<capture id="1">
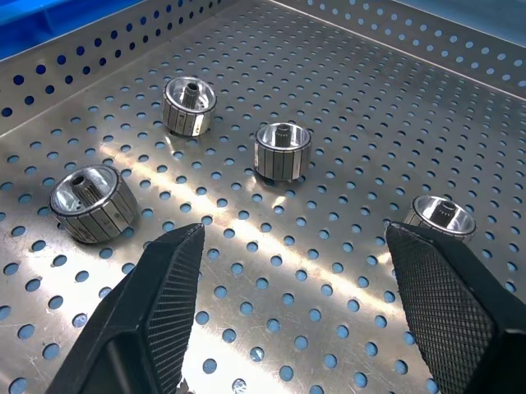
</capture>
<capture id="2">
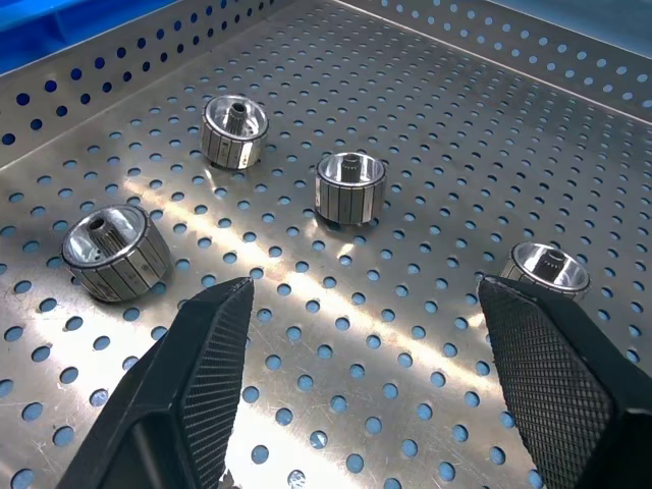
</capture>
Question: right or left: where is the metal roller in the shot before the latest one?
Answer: Left

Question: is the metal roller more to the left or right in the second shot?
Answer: Left

